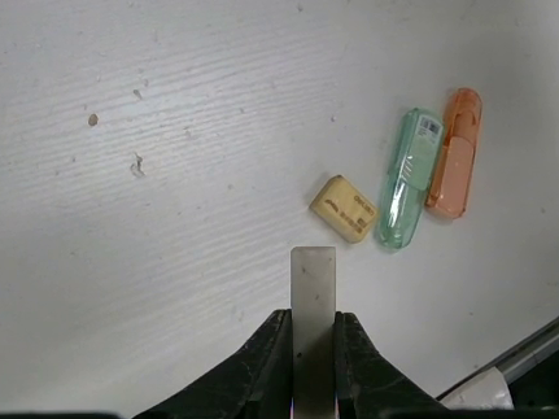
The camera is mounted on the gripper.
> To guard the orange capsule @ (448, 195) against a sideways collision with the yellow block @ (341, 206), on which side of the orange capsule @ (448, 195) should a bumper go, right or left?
Left
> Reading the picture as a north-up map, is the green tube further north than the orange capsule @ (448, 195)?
Yes
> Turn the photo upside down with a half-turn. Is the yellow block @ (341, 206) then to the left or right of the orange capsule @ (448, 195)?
Right
